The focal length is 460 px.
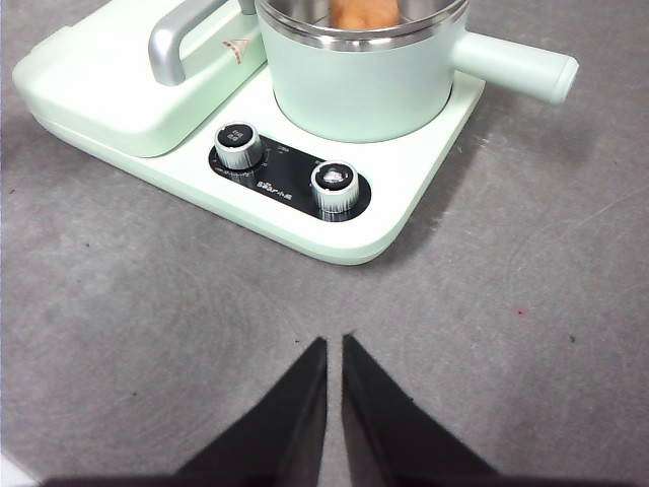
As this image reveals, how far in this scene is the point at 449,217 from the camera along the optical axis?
1.262ft

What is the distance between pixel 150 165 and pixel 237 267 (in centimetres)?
10.4

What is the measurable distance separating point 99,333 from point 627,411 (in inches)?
14.37

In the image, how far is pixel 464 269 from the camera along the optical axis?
0.356 meters

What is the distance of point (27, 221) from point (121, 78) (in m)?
0.155

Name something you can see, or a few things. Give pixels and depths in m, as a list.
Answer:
- table [133, 336]: 0.337 m

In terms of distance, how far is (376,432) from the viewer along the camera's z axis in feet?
0.250

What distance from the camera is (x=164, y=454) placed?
0.291 m

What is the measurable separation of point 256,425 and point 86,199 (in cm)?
40.2

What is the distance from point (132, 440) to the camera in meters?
0.296

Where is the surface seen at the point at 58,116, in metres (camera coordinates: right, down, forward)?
(-0.224, -0.103, 0.375)

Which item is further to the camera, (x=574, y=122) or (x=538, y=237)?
(x=574, y=122)

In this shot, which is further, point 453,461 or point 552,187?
point 552,187

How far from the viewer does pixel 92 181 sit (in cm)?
42.9

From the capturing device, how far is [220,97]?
15.17 inches

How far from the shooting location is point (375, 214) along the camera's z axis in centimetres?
32.1

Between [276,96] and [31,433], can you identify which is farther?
[276,96]

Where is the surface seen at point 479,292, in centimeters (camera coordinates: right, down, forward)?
(11.0, 3.8, 34.4)
